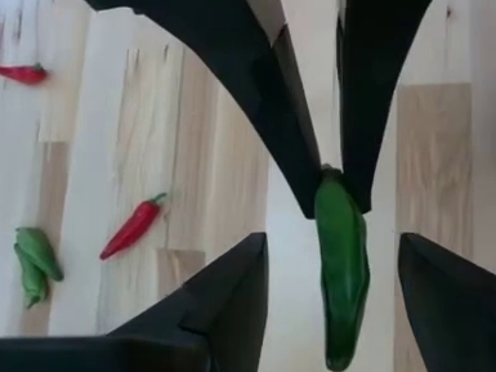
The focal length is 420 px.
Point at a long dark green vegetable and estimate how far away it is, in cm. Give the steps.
Pixel: (340, 223)
Edges: (323, 269), (368, 266)
Size in pixels = sqrt((368 - 323)^2 + (269 - 266)^2) = 45 px
True size: about 1.1 cm
Depth = focal length * true size / size in pixels = 420 * 1.1 / 45 = 10.3 cm
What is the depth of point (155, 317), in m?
0.065
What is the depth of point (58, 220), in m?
0.336
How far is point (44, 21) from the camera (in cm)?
37.6
